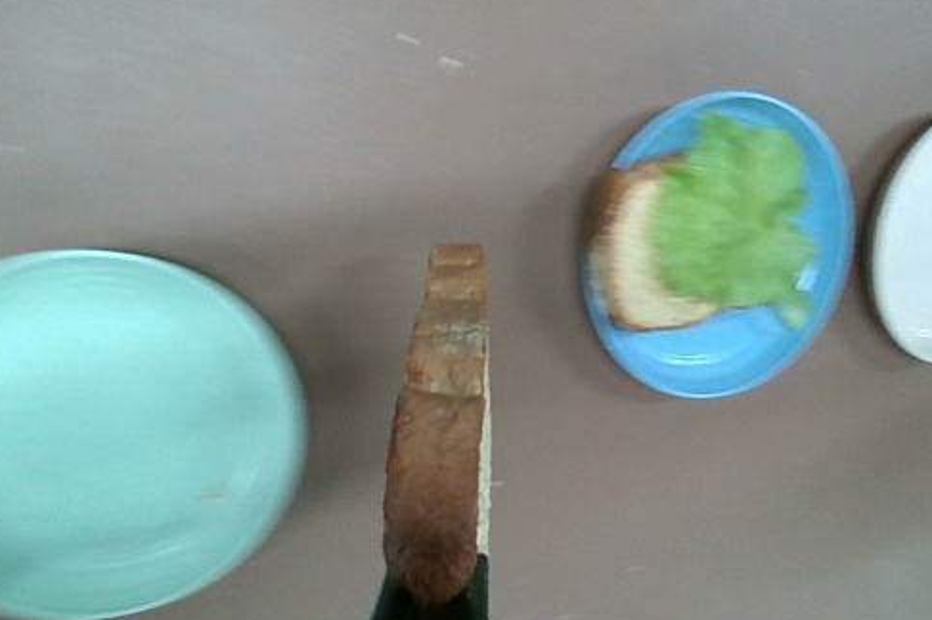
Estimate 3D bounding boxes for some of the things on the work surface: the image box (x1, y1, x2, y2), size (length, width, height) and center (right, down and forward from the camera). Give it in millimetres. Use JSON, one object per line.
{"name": "blue plate", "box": [582, 90, 854, 398], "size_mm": [201, 197, 20], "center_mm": [177, -40, 495]}

